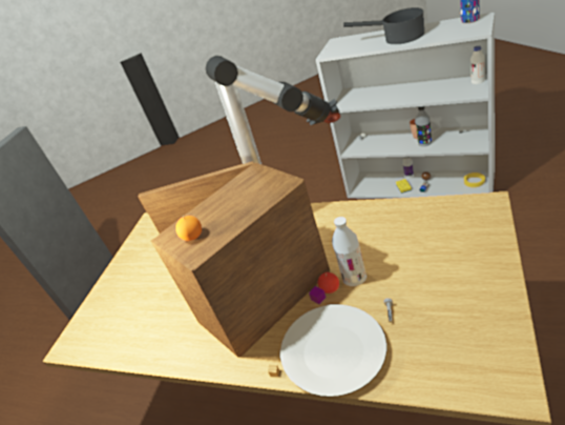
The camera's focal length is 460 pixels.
Operator: is the spot at pixel <191, 321> closer than 3 metres to the camera
A: Yes
B: No
Robot: A
Operator: Distance from camera: which is greater, the plate at <333, 349> or the spot at pixel <316, 107>?
A: the plate at <333, 349>
B: the spot at pixel <316, 107>
Robot: B
Operator: Which is closest to the camera between the spot at pixel <346, 298> and the spot at pixel <499, 356>?
A: the spot at pixel <346, 298>
B: the spot at pixel <499, 356>
Robot: B
